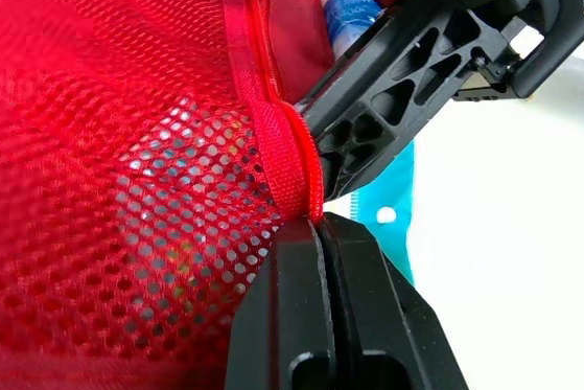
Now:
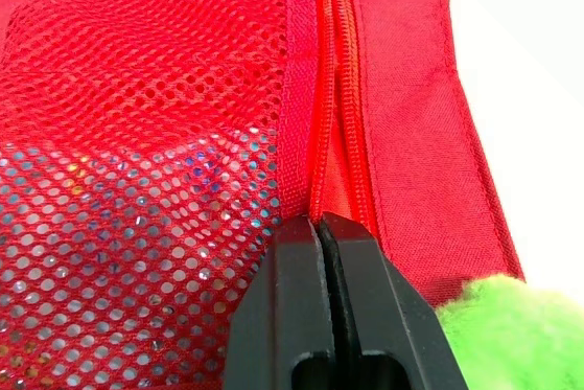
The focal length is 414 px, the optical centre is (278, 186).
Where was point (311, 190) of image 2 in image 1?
moved
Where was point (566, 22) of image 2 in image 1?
[419, 178]
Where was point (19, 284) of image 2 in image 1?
out of view
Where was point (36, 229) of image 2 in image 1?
out of view
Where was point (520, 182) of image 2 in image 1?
hidden
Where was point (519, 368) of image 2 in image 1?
out of view
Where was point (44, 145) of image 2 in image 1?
out of view
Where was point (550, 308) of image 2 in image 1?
out of view
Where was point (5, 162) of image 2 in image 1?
out of view
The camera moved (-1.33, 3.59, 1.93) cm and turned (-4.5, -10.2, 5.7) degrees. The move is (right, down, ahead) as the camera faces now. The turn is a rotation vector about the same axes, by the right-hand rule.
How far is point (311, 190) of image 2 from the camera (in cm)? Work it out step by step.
Same point in image 1: it moved, so can't triangulate
Estimated depth: about 9.8 cm
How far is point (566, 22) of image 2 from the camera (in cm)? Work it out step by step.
Same point in image 1: (419, 178)
Lens distortion: small
Corrected for the turn = (419, 178) rotated by (4.5, 10.2, -5.7) degrees = (505, 124)
Disparity in y = 124 - 22 = 102 px
Pixels from centre = 124 - 186 = -62 px
Depth = (focal length * move down - pixels from centre * move ahead) / disparity = (414 * 3.59 - (-62) * 1.93) / 102 = (1486.26 - (-119.66)) / 102 = 1605.92 / 102 = 15.7 cm
